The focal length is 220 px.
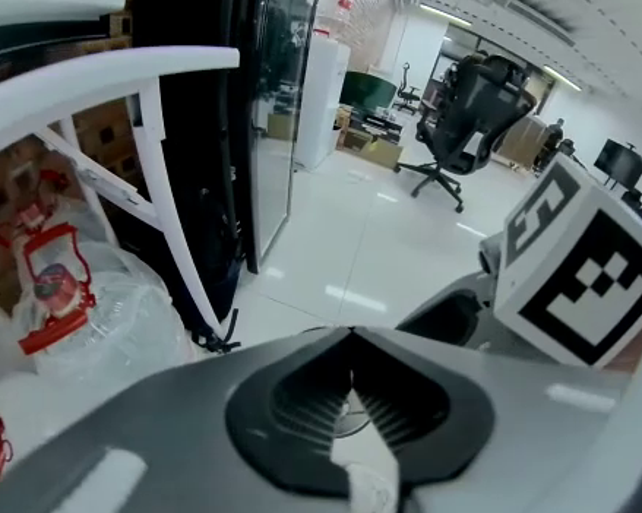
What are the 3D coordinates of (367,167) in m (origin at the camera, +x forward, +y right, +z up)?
(1.685, 0.380, 0.731)

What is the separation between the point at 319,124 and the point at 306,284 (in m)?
0.986

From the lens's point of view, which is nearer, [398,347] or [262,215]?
[398,347]

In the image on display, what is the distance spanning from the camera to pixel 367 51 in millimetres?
2578

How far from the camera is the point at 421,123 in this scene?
1367mm

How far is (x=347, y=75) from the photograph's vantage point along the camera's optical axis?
1.887m

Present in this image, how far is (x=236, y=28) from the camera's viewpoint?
28.9 centimetres

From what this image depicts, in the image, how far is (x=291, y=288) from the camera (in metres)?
0.850

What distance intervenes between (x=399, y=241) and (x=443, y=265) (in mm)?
271

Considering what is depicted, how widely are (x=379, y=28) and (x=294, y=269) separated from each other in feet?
14.548

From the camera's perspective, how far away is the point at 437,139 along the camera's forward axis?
4.021 feet

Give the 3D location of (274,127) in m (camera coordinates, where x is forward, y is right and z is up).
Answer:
(0.561, -0.141, 0.362)

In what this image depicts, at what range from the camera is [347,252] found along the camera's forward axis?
102.6 centimetres

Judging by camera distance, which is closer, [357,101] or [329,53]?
[329,53]

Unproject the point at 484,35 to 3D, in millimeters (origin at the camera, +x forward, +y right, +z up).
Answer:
(2654, 3642, 4886)

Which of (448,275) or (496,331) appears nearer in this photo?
(496,331)

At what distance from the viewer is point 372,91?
1989 millimetres

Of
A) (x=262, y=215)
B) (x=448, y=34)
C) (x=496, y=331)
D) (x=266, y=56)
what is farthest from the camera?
(x=448, y=34)

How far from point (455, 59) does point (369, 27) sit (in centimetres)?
291.6

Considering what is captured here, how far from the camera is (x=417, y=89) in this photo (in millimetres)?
3905

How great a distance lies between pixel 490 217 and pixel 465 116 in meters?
0.986

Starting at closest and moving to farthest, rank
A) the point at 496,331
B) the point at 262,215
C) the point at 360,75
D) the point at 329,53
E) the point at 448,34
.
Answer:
the point at 496,331, the point at 262,215, the point at 329,53, the point at 360,75, the point at 448,34

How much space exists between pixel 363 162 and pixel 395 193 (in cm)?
45.6
